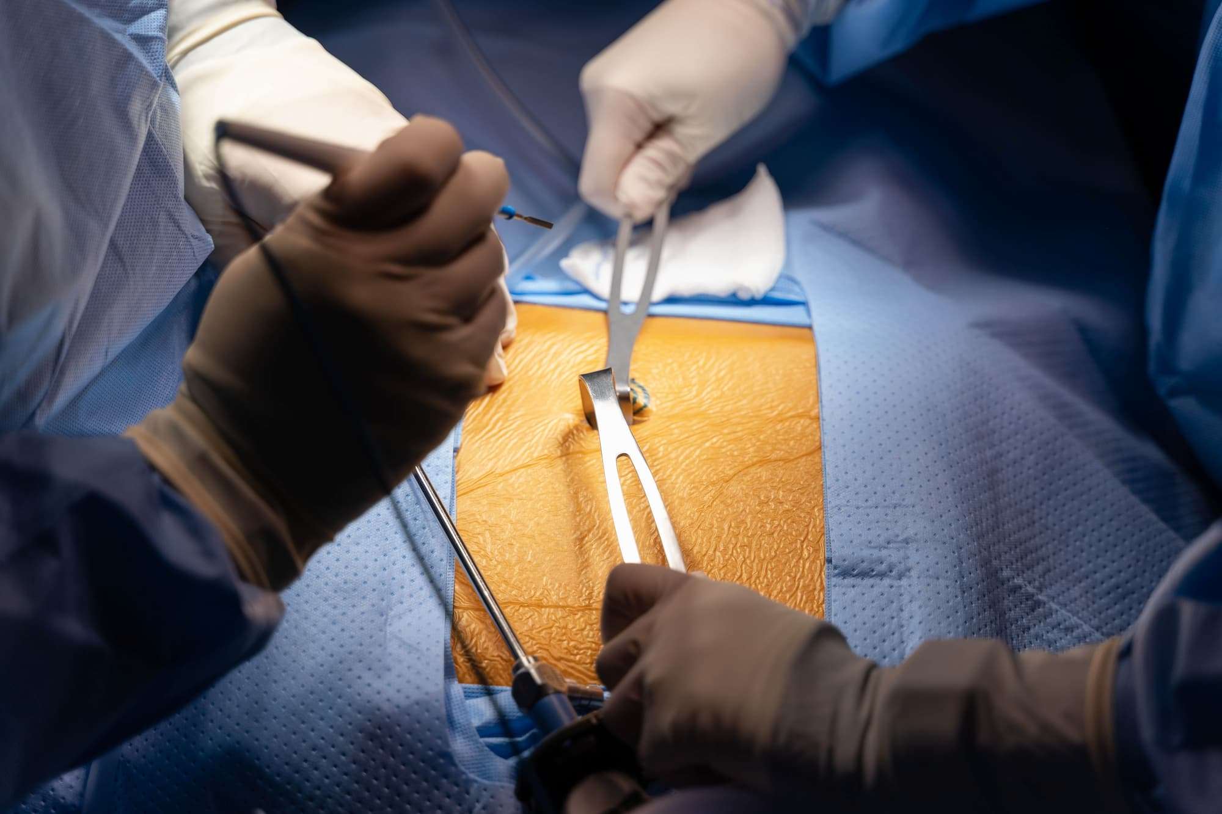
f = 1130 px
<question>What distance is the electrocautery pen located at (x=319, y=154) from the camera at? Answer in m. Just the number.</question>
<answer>0.502</answer>
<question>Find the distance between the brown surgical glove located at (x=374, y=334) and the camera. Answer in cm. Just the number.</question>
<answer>51.4</answer>
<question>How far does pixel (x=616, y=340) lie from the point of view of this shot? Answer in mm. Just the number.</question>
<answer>689</answer>
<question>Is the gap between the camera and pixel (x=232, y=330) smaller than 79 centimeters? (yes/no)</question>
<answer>yes</answer>
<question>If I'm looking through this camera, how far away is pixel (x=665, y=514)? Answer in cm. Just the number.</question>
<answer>60.6</answer>
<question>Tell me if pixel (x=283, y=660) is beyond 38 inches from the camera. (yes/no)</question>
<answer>no</answer>
